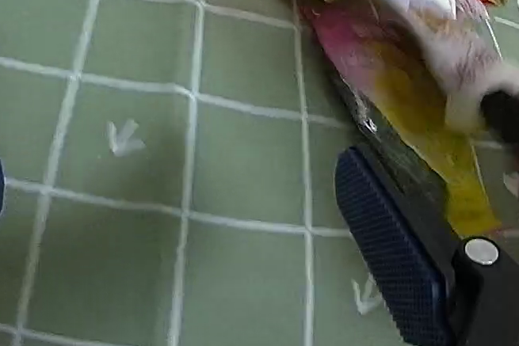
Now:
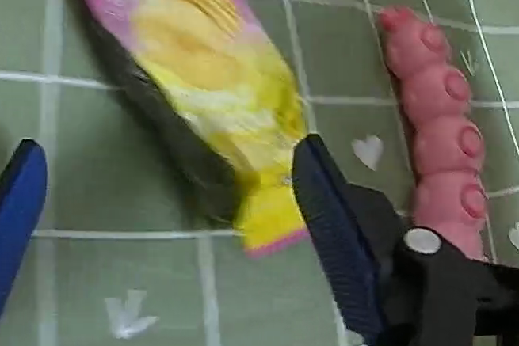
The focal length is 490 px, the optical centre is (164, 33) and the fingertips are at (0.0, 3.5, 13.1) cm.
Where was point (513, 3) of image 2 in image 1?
out of view
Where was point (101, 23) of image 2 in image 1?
[339, 77]
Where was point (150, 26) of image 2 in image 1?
[374, 82]
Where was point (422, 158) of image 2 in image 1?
out of view
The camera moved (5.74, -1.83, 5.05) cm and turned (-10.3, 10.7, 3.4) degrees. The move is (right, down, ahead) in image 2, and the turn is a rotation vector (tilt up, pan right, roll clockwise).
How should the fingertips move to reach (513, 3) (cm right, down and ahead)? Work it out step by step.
In image 1: out of view, so can't triangulate
Depth ~ 25.9 cm
Right of the camera ~ 22.7 cm
Down from the camera ~ -2.0 cm
Offset = (right, down, depth) - fingertips = (22.7, -2.0, 25.9) - (0.0, 3.5, 13.1) = (22.7, -5.5, 12.8) cm
Between the fingers? no
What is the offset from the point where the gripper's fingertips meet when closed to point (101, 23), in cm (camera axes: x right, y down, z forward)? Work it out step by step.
In image 1: (339, 77)
Lens distortion: too large to triangulate
Depth ~ 16.2 cm
Right of the camera = (x - centre x) * depth / focal length = (101 - 164) * 16.2 / 490 = -2.1 cm
Down from the camera = (y - centre y) * depth / focal length = (23 - 33) * 16.2 / 490 = -0.3 cm
Offset = (right, down, depth) - fingertips = (-2.1, -0.3, 16.2) - (0.0, 3.5, 13.1) = (-2.1, -3.8, 3.1) cm
Between the fingers? no
